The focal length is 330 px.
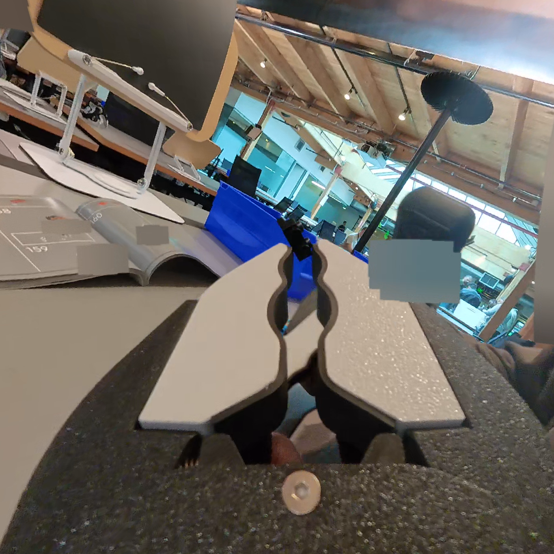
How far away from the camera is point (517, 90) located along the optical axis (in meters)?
3.123

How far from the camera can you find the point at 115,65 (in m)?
0.527

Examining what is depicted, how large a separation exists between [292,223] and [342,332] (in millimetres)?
63

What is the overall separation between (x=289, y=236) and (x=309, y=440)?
0.435ft

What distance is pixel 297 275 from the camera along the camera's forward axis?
1.762 feet

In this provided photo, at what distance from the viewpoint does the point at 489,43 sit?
193.5 cm

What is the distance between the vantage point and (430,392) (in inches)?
2.62

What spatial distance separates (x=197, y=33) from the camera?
0.614 m

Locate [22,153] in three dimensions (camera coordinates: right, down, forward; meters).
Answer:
(-0.360, -0.178, 0.500)

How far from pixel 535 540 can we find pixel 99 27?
0.671 m

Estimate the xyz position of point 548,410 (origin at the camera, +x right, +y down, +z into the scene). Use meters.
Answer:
(0.260, 0.127, 0.291)

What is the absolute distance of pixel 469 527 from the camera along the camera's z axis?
44 millimetres

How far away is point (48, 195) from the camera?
0.412m

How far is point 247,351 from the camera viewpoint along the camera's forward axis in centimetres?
8.0

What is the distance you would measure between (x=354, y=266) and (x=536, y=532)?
75 millimetres

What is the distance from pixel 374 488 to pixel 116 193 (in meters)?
0.603

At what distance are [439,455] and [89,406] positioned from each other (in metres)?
0.068

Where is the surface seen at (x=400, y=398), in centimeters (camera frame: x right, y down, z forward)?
(2.6, 2.5, 6.6)
